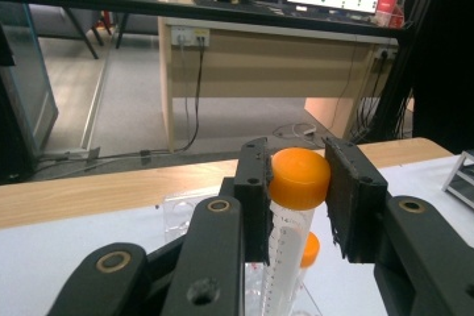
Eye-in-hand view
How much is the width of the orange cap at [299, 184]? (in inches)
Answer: 0.7in
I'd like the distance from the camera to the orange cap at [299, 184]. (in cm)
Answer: 9.6cm
